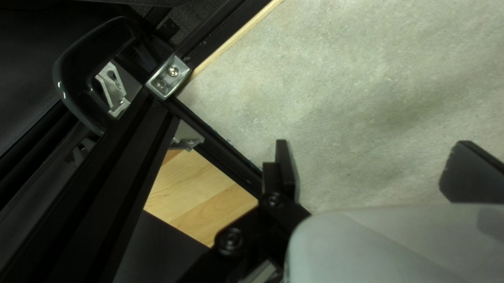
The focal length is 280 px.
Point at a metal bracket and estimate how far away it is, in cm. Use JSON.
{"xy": [172, 73], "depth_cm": 22.9}
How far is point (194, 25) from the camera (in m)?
1.079
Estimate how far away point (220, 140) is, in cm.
27.2
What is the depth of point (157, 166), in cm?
19.1
